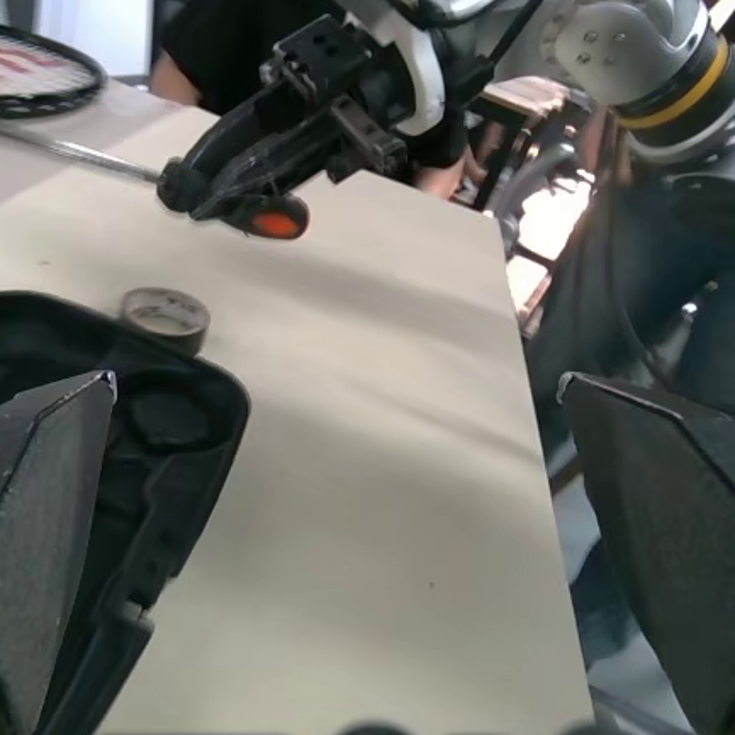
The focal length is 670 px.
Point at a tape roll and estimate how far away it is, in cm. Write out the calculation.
Pixel: (172, 316)
Endpoints: (125, 293), (206, 334)
Span in the image = √((206 − 125)² + (334 − 293)²) = 91 px
Physical span ≈ 5.0 cm
Distance = focal length × physical span ÷ span in the image = 670 × 5.0 ÷ 91 = 36.8 cm
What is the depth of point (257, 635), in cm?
22.8
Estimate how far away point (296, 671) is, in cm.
22.1
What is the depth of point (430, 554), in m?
0.285
